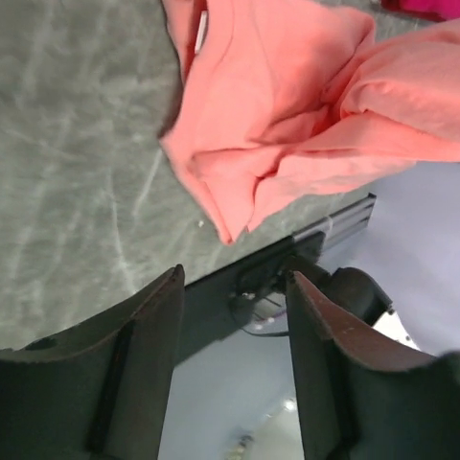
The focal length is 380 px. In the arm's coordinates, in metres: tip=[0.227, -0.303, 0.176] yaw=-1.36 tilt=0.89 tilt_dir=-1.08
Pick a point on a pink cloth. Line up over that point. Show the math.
Pink cloth: pixel (299, 107)
Where the gripper would land: (44, 155)
Gap right in the image ≈ 0.247 m
Gap up in the image ≈ -0.030 m, ignoring height (the point only appears above the landing spot because of the viewpoint)
Image right, in the arm's axes = (cos(yaw), sin(yaw)) = (cos(-1.36), sin(-1.36)) = (0.209, -0.978)
Image up, in the arm's axes = (-sin(yaw), cos(yaw)) = (0.978, 0.209)
Move = gap right · image right + gap up · image up = 0.247 · (0.209, -0.978) + (-0.030) · (0.978, 0.209) = (0.022, -0.248) m
Target = tip + move = (0.227, -0.303) + (0.022, -0.248) = (0.249, -0.551) m
Length of the move = √(0.022² + (-0.248)²) = 0.249 m
Lined up to begin with (within 0.02 m)? 0.249 ≥ 0.02, so no
